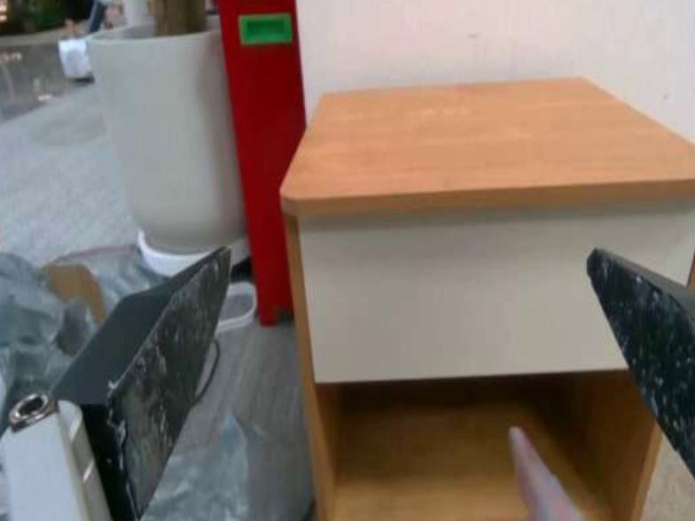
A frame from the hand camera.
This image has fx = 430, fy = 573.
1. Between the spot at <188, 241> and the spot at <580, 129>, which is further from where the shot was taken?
spot at <188, 241>
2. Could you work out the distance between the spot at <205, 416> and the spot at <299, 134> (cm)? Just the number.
43.9
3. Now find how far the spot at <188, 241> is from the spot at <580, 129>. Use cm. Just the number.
87.3
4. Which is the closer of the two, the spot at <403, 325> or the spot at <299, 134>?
spot at <403, 325>
